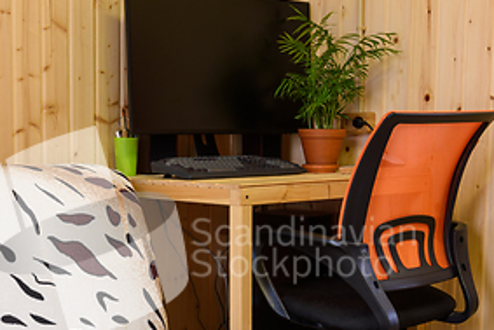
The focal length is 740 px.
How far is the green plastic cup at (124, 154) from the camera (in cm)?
236.1
